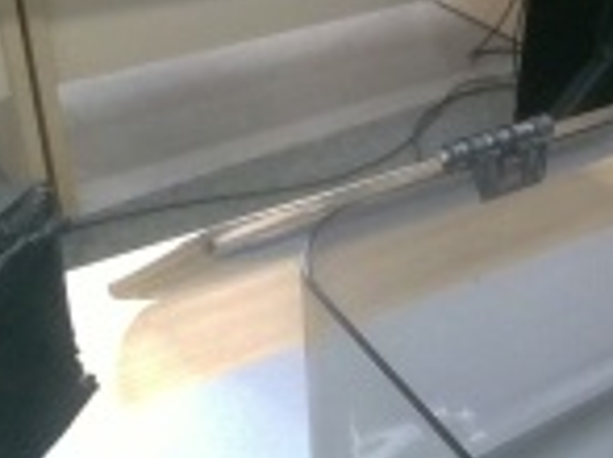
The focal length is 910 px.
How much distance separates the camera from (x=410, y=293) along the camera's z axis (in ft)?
0.709

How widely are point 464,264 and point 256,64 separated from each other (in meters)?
1.828

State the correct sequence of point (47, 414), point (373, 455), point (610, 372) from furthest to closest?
point (610, 372) → point (373, 455) → point (47, 414)

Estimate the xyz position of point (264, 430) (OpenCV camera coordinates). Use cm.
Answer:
(-1.1, 5.7, 26.3)

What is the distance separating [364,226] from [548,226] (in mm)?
61

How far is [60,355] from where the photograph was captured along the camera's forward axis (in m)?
0.093

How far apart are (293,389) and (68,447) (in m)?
0.064

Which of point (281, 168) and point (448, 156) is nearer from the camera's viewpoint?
point (448, 156)

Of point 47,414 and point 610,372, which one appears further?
point 610,372

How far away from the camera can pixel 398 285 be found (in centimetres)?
21.1

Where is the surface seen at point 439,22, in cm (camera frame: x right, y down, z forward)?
(32.4, -49.9, 213.8)

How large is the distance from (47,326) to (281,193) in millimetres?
1531

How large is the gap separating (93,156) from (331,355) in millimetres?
1612

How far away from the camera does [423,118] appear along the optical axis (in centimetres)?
182.6

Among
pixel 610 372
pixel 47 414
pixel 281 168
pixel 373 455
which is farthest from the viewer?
pixel 281 168

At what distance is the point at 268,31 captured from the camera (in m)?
1.556

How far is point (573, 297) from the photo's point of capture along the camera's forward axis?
0.253 m

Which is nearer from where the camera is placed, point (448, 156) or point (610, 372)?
point (448, 156)

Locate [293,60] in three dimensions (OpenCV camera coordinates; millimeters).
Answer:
(-24, -382, 2030)

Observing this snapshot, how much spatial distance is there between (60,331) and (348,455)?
0.303 ft

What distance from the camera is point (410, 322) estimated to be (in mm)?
224

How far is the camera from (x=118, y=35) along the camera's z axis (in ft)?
4.659

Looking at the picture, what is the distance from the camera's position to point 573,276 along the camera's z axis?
0.809 ft
